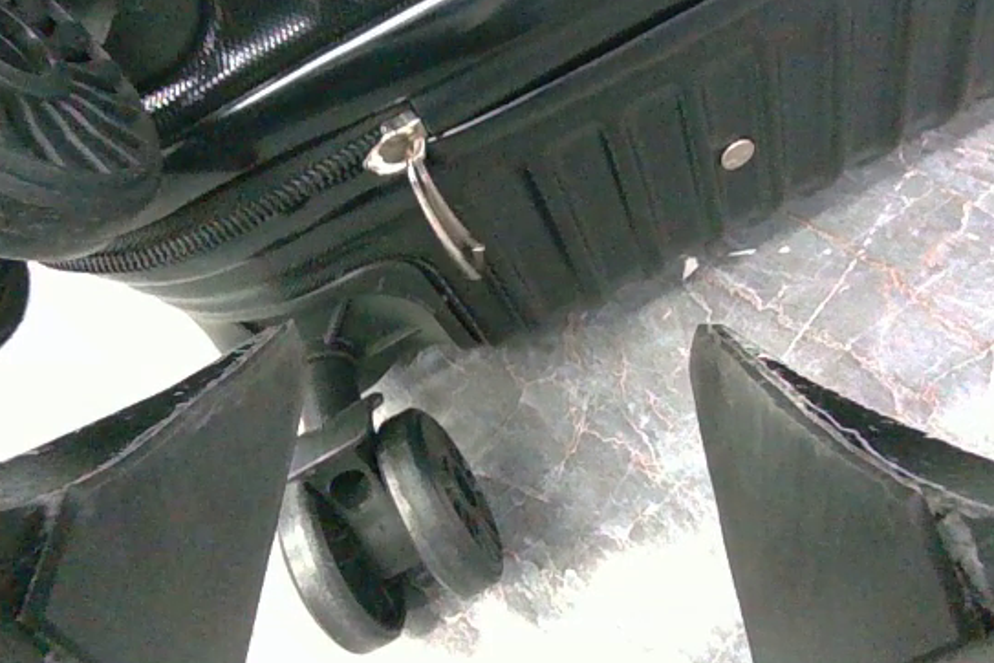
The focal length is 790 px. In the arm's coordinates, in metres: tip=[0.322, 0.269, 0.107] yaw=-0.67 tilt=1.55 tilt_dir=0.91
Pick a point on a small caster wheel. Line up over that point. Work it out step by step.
Small caster wheel: at (388, 532)
Where the gripper would land: (600, 514)
Error right in the image ≈ -0.046 m
Error up in the image ≈ -0.014 m
Image right, in the arm's axes = (cos(yaw), sin(yaw)) = (cos(-0.67), sin(-0.67)) = (0.784, -0.621)
Image up, in the arm's axes = (-sin(yaw), cos(yaw)) = (0.621, 0.784)
Move = error right * image right + error up * image up = -0.046 * (0.784, -0.621) + (-0.014) * (0.621, 0.784) = (-0.045, 0.018) m
Goal = tip + move = (0.322, 0.269) + (-0.045, 0.018) = (0.277, 0.287) m
Length of the move = sqrt((-0.045)^2 + 0.018^2) = 0.048 m
Lined up before moving (within 0.02 m)? 0.048 >= 0.02, so no
